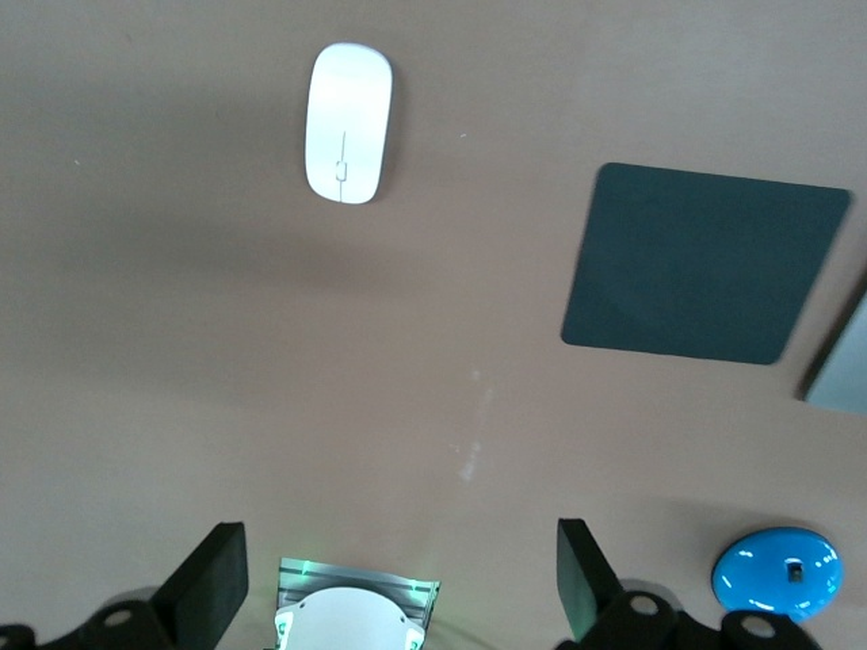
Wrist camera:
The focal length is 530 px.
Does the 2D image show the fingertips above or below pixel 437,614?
The fingertips appear above pixel 437,614 in the 2D image.
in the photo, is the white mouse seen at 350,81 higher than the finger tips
Yes.
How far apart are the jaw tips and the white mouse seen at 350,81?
The fingertips are 32.6 centimetres from the white mouse seen at 350,81.
